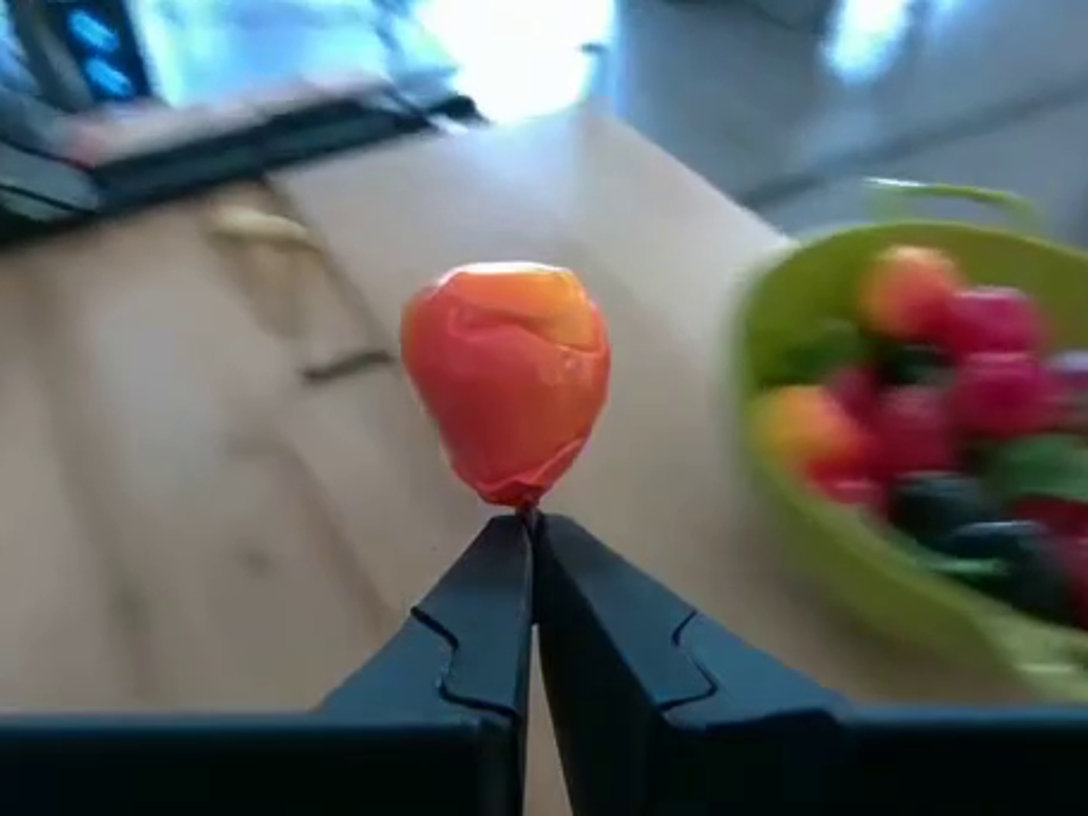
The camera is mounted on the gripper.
Prompt: How much jaw opening does the orange-red fruit at pixel x=915, y=277 require?
Response: 0.025 metres.

